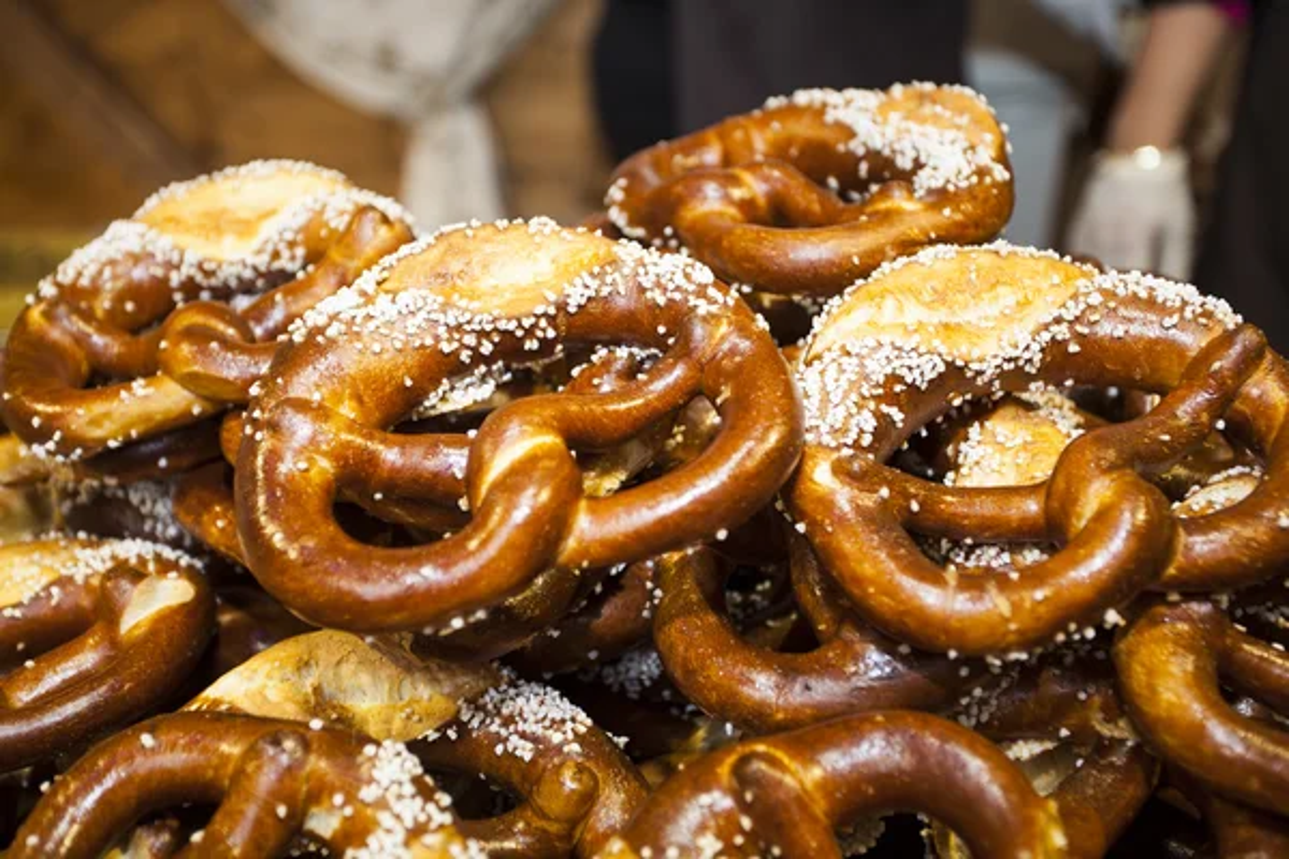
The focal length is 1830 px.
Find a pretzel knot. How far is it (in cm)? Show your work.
Location: (520, 439)
Opposite edges: (237, 494), (774, 348)
Span in the image = √((774 - 237)² + (494 - 348)²) = 556 px
Real span ≈ 16.0 cm
Depth = focal length × real span / span in the image = 1830 × 16.0 / 556 = 52.7 cm
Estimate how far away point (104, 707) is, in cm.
54.7
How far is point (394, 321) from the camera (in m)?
0.557
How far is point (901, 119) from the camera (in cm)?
66.9
